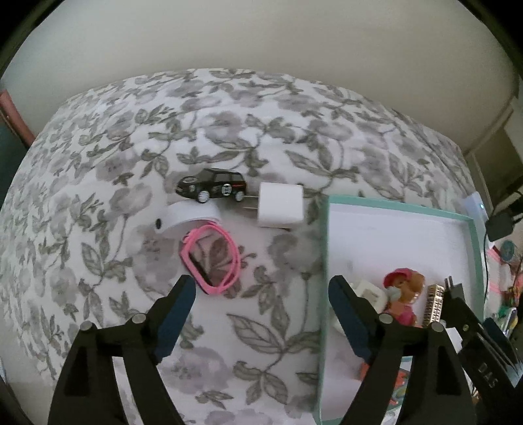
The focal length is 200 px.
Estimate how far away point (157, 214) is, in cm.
20.5
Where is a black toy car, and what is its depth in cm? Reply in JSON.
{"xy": [212, 188], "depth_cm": 16.9}
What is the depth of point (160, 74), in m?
0.331
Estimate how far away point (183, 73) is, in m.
0.324
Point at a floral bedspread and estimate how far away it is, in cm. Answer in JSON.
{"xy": [137, 137], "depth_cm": 24.9}
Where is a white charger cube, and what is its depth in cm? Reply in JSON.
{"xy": [280, 207], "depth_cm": 18.5}
